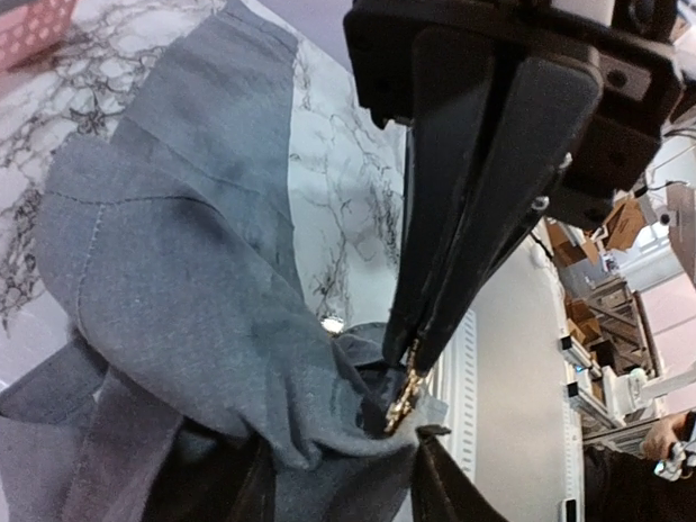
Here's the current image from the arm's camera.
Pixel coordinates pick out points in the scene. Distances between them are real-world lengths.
<question>Pixel (x=231, y=1) is how far from pixel (x=77, y=479)? No need to be exact. Use a full sentence.</question>
<answer>Measured in 3D, the distance from pixel (x=77, y=479) to pixel (x=231, y=1) is 52 centimeters.</answer>
<question>Pixel (x=621, y=362) is how far from pixel (x=620, y=255)? No need to be exact. Use a full sentence.</question>
<answer>Measured in 3D, the distance from pixel (x=620, y=255) to pixel (x=621, y=362) is 180 centimeters.</answer>
<question>Pixel (x=625, y=48) is how far from pixel (x=624, y=149)? No need to be exact. Use a full sentence.</question>
<answer>Measured in 3D, the distance from pixel (x=624, y=149) to pixel (x=625, y=48) is 3 centimeters.</answer>
<question>distance from camera to pixel (x=231, y=1)? No need to be exact. Tell me briefly.</question>
<answer>Along the camera's viewing axis, pixel (x=231, y=1) is 40 centimeters out.</answer>
<question>Estimate depth: pixel (x=620, y=255). No need to be exact. Use a full sentence.</question>
<answer>In this image, the depth of pixel (x=620, y=255) is roughly 379 centimeters.</answer>
